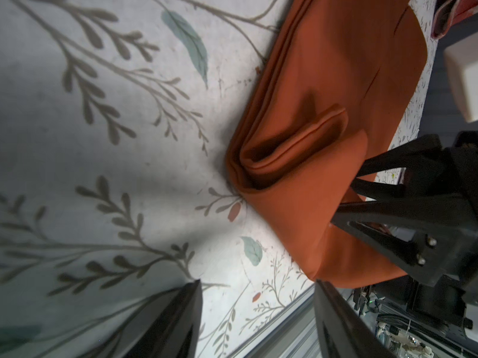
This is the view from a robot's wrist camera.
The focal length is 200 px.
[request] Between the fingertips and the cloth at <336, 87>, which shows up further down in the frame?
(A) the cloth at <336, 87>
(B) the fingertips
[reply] B
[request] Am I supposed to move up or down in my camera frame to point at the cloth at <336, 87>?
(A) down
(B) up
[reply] B
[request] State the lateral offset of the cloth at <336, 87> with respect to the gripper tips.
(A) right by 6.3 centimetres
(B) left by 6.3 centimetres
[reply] A
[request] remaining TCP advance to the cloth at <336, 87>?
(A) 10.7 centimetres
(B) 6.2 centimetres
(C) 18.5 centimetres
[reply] A
